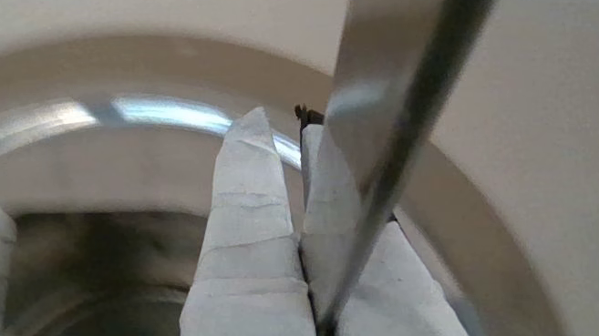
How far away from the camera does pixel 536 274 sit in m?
0.241

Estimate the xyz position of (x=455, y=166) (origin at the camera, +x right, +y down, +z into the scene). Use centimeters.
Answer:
(6.4, -0.1, 25.2)

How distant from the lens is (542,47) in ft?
0.966

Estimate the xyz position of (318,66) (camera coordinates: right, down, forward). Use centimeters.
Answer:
(0.8, -4.5, 25.9)

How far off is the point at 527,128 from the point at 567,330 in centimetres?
8.8

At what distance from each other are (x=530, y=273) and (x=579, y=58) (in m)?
0.120

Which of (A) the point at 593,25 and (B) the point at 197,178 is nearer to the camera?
(B) the point at 197,178

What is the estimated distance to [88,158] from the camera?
0.217 meters

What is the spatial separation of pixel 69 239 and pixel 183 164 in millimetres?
51

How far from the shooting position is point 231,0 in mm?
264

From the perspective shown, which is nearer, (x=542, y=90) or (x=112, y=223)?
(x=112, y=223)

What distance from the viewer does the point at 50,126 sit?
8.53 inches

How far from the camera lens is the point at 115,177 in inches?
8.55

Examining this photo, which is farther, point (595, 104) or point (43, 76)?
point (595, 104)

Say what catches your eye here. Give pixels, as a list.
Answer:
- diagonal flat metal strip (422, 8)

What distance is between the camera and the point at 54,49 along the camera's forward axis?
229 millimetres

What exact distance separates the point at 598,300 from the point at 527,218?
40 millimetres

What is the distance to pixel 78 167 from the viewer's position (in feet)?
0.706
